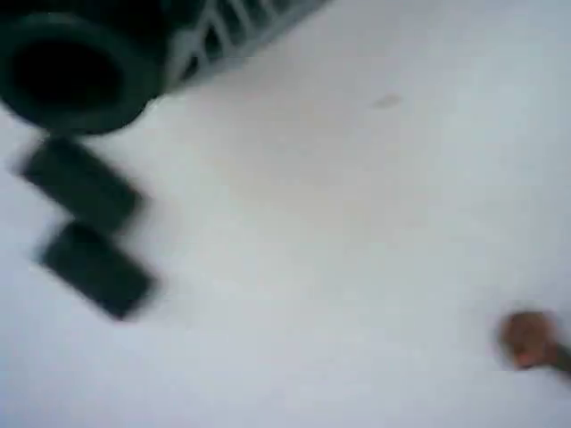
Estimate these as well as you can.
What is the distance between the camera and the point at 152,415?
Answer:
22.3 centimeters
Quick one: depth of the point at 34,378?
Answer:
23.4 centimeters
What depth does the camera see the point at 21,404 at?
Answer:
22.5 centimeters
Can you estimate how far the point at 126,415 is from the point at 152,415?
Answer:
1.4 centimeters
